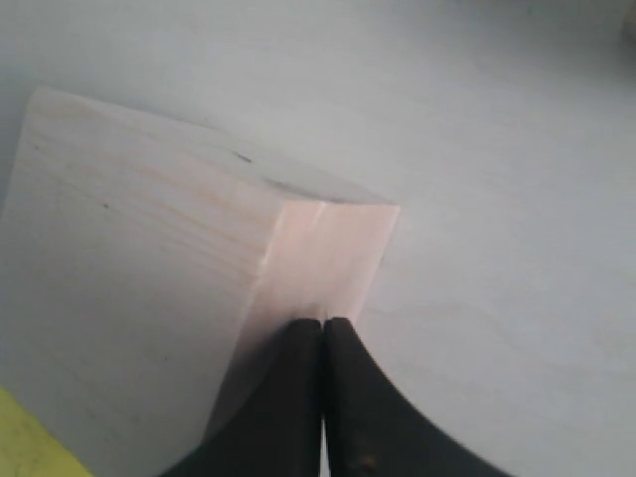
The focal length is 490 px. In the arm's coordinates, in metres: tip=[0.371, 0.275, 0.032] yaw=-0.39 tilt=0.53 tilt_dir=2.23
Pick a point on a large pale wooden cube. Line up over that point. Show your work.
Large pale wooden cube: pixel (164, 243)
Going straight down, the gripper lands at: (390, 304)
Offset right in the image ≈ -0.028 m
Offset up in the image ≈ 0.029 m
Image right, in the arm's axes = (cos(yaw), sin(yaw)) = (cos(-0.39), sin(-0.39)) = (0.925, -0.380)
Image up, in the arm's axes = (-sin(yaw), cos(yaw)) = (0.380, 0.925)
Move = offset right × image right + offset up × image up = -0.028 × (0.925, -0.380) + 0.029 × (0.380, 0.925) = (-0.015, 0.037) m
Goal = tip + move = (0.371, 0.275) + (-0.015, 0.037) = (0.356, 0.312) m
Length of the move = √((-0.015)² + 0.037²) = 0.040 m
Lined up before moving (within 0.02 m)? 0.040 ≥ 0.02, so no
